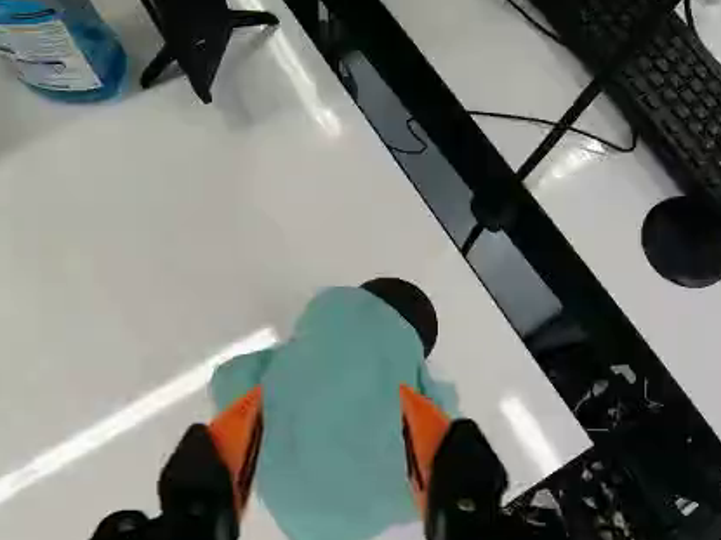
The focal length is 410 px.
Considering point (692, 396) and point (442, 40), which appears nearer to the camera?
point (692, 396)

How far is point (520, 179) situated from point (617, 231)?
0.375ft

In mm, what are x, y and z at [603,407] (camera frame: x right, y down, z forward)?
(562, 320, 960)

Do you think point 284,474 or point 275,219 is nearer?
point 284,474

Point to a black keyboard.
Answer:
(647, 63)

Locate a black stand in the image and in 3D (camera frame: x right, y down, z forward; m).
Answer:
[188, 0], at (-0.130, -0.200, 0.333)

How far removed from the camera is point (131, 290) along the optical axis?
377 mm

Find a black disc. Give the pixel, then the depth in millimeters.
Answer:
(407, 306), 389 millimeters

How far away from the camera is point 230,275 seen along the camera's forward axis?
38.9 centimetres

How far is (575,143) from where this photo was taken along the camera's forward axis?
448 millimetres

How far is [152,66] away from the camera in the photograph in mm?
425

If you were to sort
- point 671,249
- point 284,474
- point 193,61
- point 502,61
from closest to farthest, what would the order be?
point 284,474, point 193,61, point 671,249, point 502,61

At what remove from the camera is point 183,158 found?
0.42m

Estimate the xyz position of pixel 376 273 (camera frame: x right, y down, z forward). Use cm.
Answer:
(1.4, 0.5, 40.0)

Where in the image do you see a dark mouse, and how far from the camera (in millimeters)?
(688,242), 423 millimeters

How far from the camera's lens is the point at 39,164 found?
1.336 ft

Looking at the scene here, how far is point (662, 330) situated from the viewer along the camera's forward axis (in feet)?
1.31

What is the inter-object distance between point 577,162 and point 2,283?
56.8 cm

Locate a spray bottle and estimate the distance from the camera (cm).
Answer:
(58, 37), 35.8 cm

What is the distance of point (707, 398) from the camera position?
38.3cm

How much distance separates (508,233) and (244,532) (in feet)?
1.25

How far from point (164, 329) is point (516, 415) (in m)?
0.33
